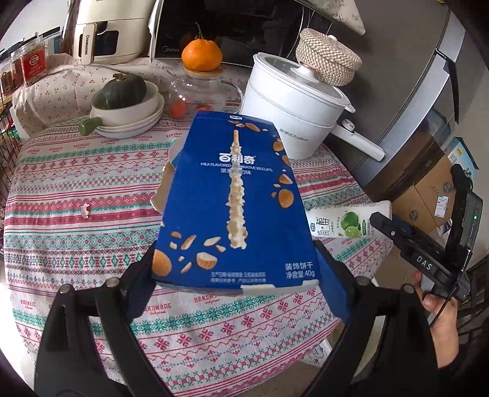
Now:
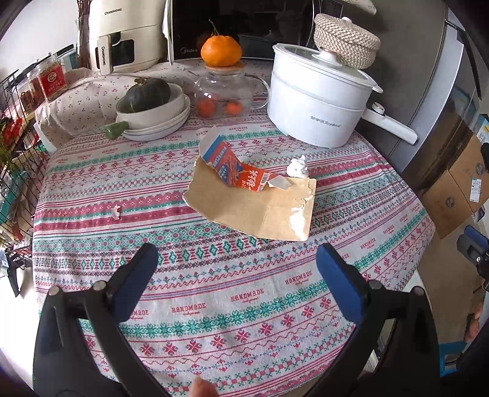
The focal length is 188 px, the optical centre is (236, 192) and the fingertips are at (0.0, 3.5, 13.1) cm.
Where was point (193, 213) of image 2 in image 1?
[158, 216]
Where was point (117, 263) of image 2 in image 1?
[86, 262]
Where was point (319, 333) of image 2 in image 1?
[278, 334]
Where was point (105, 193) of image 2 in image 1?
[75, 190]
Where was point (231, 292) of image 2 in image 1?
[194, 293]
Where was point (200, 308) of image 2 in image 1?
[166, 308]
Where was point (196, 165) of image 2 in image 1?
[164, 169]
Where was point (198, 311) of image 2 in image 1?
[164, 311]
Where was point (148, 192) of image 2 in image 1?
[117, 192]
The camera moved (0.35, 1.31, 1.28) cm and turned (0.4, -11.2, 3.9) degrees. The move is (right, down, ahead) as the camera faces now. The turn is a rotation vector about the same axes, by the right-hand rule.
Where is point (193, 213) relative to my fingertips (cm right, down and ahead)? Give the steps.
Match in image 1: (158, 216)
Lens distortion: small
With the camera's turn undone = (158, 216) rotated by (-0.4, 11.2, -3.9) degrees = (200, 220)
Shift in x = 200 - 193 = 7 px, too small to triangulate
Depth by eye ≈ 26.1 cm
Right of the camera ≈ -6.2 cm
Down from the camera ≈ 3.0 cm
Offset = (right, down, depth) - fingertips = (-6.2, 3.0, 26.1) - (0.0, 3.5, 13.1) = (-6.2, -0.5, 13.0) cm
Between the fingers? no
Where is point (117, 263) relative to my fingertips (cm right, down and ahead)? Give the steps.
Match in image 1: (86, 262)
Lens distortion: too large to triangulate
Depth by eye ≈ 20.1 cm
Right of the camera ≈ -15.8 cm
Down from the camera ≈ 9.5 cm
Offset = (right, down, depth) - fingertips = (-15.8, 9.5, 20.1) - (0.0, 3.5, 13.1) = (-15.8, 6.0, 7.0) cm
Between the fingers? no
